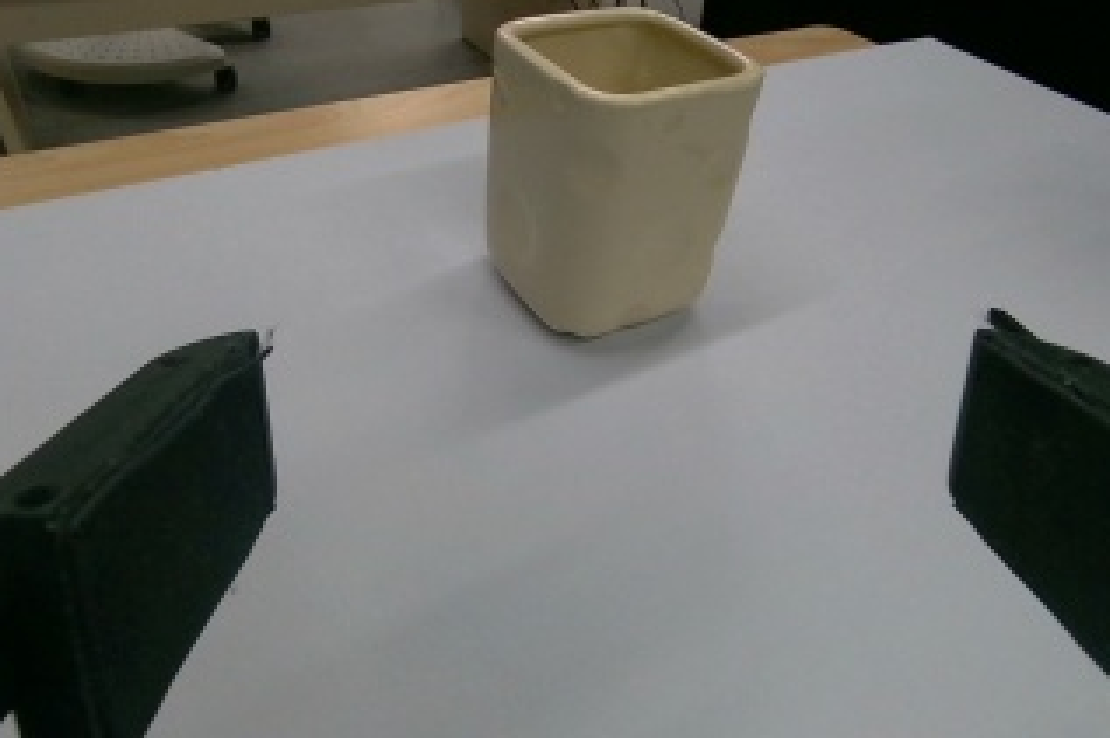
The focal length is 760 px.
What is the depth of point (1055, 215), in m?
0.431
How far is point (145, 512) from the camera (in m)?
0.067
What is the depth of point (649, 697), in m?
0.202
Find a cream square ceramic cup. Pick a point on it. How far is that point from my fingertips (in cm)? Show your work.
Where the fingertips would meet: at (602, 361), depth: about 11.2 cm
Cream square ceramic cup: at (579, 236), depth: about 27.3 cm
Forward = object depth - fingertip depth = 27.3 - 11.2 = 16.1 cm
Right of the fingertips: about 0.7 cm
Down from the fingertips: about -3.5 cm
Distance = sqrt(forward^2 + right^2 + down^2) = sqrt(16.1^2 + 0.7^2 + (-3.5)^2) = 16.5 cm
